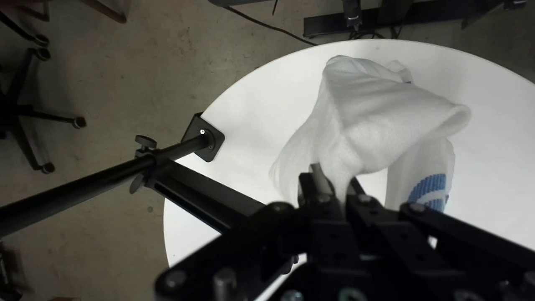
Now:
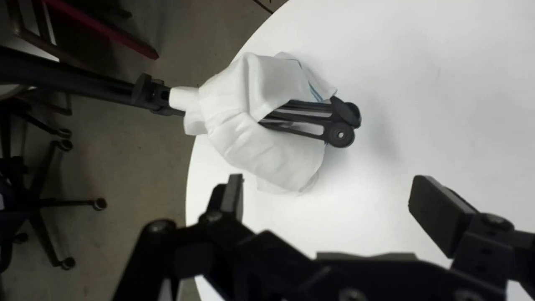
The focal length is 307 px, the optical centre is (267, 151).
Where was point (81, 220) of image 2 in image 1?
[60, 132]
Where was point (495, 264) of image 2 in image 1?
on the gripper
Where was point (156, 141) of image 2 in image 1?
[139, 74]
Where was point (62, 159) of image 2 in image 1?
[39, 68]
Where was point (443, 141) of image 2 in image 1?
hidden
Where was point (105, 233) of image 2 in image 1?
[84, 150]
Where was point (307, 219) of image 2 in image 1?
hidden
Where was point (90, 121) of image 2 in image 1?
[69, 35]
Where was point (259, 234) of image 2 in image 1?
on the gripper
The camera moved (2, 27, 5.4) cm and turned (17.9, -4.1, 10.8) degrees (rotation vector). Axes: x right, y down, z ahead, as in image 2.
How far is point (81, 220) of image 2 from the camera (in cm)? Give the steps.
In image 1: (60, 132)
Lens distortion: small
Without the rotation = (60, 132) rotated by (-17.9, 4.1, -10.8) degrees = (91, 266)
Disparity in y = 266 − 220 = 46 px
Pixels from centre = 266 − 151 = 115 px
Depth = (focal length × move down − pixels from centre × move ahead) ÷ disparity = (307 × 27 − 115 × 5.4) ÷ 46 = (8289 − 621) ÷ 46 = 7668 ÷ 46 = 166.7 cm
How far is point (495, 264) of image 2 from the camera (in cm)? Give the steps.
In image 1: it moves with the camera, so can't triangulate
Estimated depth ≈ 8.7 cm
